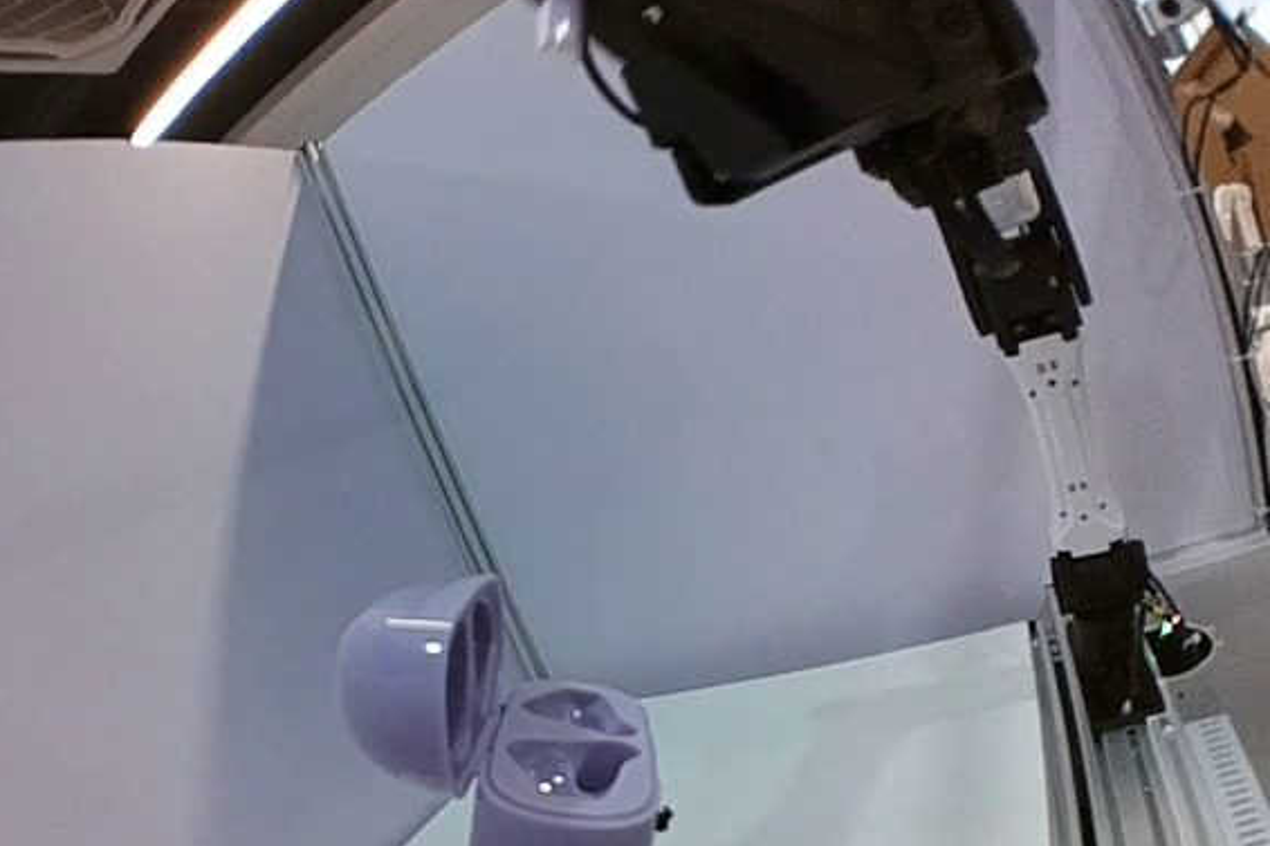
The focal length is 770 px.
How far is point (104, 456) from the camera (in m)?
0.69
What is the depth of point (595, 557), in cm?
105.2
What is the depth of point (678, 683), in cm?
105.2
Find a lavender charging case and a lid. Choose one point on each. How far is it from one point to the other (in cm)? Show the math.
Lavender charging case: pixel (559, 757), depth ≈ 9.5 cm
Lid: pixel (420, 660), depth ≈ 8.7 cm
Difference across the image ≈ 2.2 cm
Depth difference = 9.5 − 8.7 = 0.8 cm
Total distance = √(difference across the image² + depth difference²) = √(2.2² + 0.8²) = 2.3 cm
